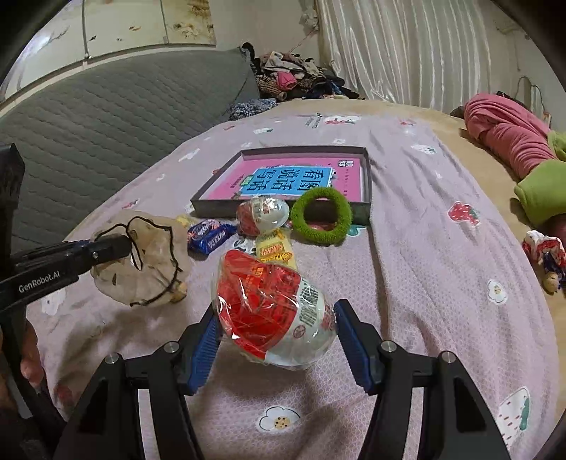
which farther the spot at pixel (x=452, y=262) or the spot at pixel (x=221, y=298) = the spot at pixel (x=452, y=262)
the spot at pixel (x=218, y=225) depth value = 30 centimetres
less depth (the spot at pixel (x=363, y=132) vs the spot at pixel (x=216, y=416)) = the spot at pixel (x=216, y=416)
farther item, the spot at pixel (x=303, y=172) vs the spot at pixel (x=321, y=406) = the spot at pixel (x=303, y=172)
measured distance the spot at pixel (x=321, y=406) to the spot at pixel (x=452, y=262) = 21 centimetres
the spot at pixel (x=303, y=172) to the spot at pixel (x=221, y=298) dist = 39 centimetres
